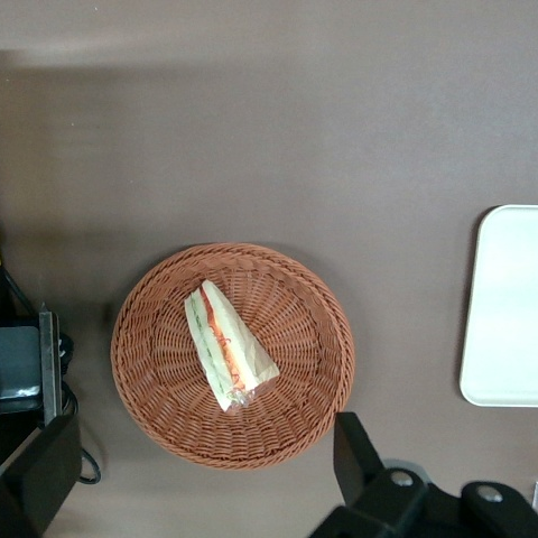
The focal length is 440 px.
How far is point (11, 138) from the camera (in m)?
0.523
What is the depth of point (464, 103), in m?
0.501
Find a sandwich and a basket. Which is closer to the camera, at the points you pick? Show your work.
Sandwich: at (228, 345), depth ≈ 47.2 cm
Basket: at (160, 392), depth ≈ 57.3 cm
Depths: 47.2 < 57.3
Answer: sandwich
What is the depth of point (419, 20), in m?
0.483
